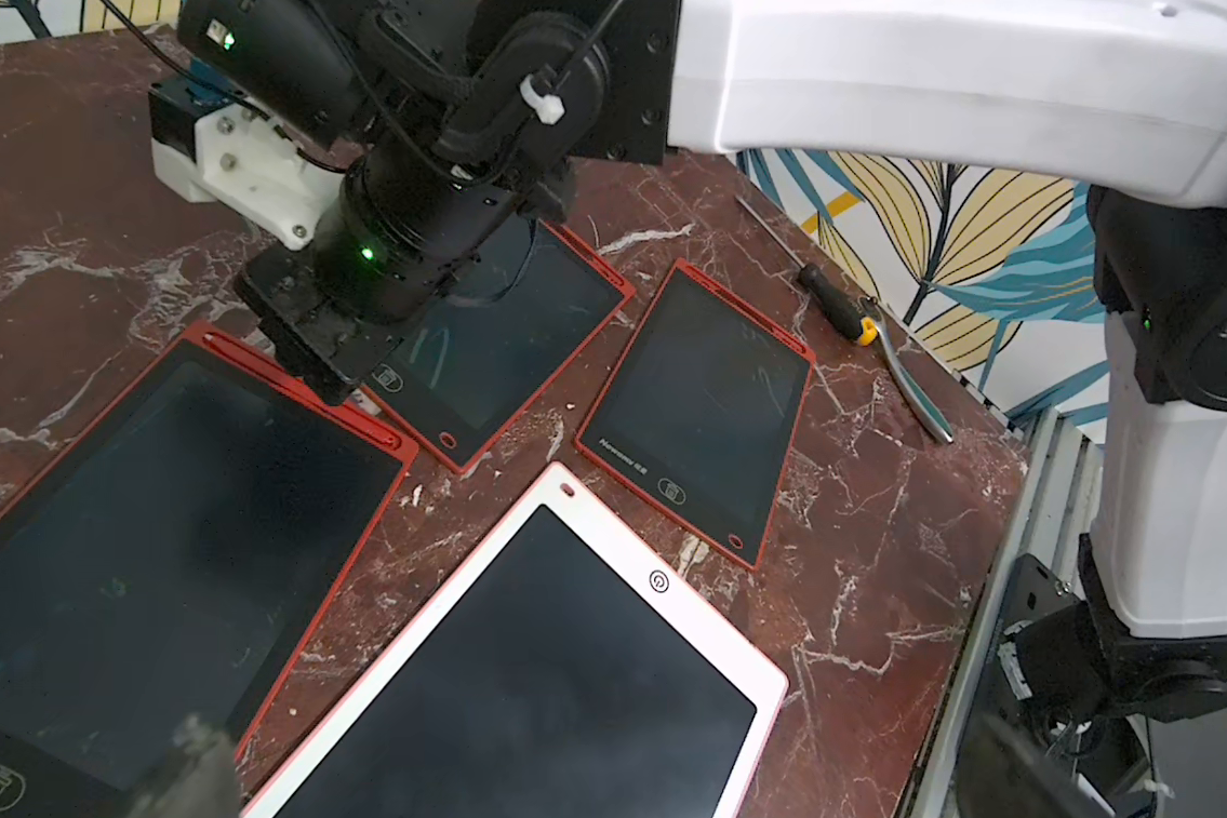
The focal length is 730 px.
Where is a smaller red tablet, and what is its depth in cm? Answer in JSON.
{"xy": [133, 604], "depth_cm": 32.5}
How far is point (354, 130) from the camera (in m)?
0.257
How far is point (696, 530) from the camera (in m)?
0.474
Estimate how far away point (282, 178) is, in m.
0.327
